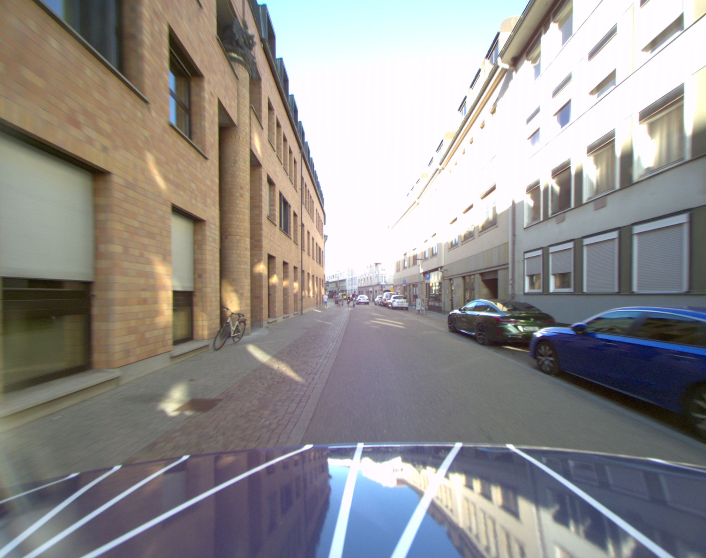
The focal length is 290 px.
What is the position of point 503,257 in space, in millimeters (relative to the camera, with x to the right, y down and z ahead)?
(7127, -983, 13649)

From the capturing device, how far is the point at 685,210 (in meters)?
5.84

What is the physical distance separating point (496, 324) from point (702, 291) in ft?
12.7

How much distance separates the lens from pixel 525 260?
11653 mm

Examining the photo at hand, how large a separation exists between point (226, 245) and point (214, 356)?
4.15 m

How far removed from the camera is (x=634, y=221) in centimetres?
697

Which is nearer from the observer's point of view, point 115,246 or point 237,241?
point 115,246

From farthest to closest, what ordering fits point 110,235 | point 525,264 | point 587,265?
point 525,264
point 587,265
point 110,235

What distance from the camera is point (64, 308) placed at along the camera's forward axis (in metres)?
4.44

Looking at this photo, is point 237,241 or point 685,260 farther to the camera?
point 237,241

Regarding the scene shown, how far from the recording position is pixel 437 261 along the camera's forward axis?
25.8 metres

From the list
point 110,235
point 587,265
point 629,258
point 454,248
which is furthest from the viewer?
point 454,248

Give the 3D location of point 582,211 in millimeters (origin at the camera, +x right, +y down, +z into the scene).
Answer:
(6894, -1992, 8661)

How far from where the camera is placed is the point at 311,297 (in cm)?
2735

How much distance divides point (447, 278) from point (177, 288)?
19.7m

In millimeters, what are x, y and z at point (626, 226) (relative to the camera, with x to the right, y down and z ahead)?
(6817, -1278, 7140)

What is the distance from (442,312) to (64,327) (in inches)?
913

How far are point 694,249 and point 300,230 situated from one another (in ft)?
65.8

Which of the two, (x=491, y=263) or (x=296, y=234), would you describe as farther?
(x=296, y=234)

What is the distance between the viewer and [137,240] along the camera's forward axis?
212 inches

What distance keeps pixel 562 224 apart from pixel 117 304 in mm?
11933

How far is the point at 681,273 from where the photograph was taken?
5.84 meters

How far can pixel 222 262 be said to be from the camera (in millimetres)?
10256
